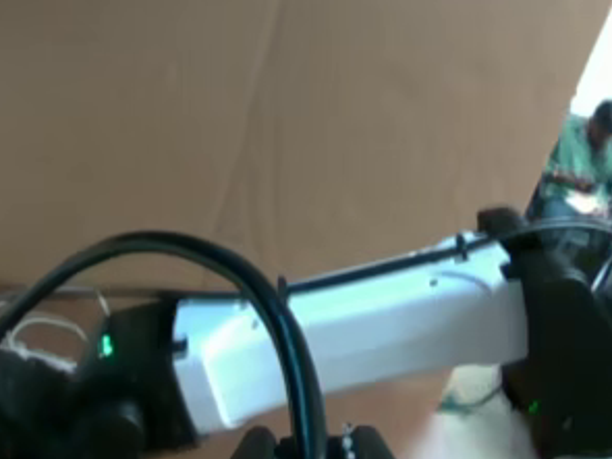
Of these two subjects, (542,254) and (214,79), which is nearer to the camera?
(542,254)

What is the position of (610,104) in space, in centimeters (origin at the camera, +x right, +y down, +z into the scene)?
(118.9, -48.5, 260.2)

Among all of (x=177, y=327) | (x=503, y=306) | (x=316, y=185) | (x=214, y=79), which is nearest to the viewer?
(x=503, y=306)

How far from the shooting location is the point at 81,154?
35.81 inches

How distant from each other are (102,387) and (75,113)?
0.623 meters

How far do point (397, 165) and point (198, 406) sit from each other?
0.627 meters

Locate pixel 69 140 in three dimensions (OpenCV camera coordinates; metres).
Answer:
(-0.316, -0.119, 0.902)

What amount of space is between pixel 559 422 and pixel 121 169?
70.8 cm

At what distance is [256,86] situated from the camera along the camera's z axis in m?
0.877

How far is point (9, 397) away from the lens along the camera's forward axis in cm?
35.2

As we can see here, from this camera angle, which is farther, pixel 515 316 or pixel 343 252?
pixel 343 252

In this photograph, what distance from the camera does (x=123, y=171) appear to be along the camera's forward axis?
36.19 inches

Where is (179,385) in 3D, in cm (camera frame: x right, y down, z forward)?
(-6.4, 7.8, 34.1)

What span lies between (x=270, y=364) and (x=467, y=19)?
63.8 cm

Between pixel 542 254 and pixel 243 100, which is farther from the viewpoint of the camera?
pixel 243 100

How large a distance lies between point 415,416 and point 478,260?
2.236 ft

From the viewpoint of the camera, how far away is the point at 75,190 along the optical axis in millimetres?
929

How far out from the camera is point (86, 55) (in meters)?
0.860

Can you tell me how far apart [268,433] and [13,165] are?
0.919m

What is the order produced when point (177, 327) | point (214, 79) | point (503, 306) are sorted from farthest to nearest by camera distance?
point (214, 79), point (177, 327), point (503, 306)

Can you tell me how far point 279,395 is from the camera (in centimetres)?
35.6

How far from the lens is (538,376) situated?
0.344m

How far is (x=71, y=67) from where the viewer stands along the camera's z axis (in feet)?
2.839
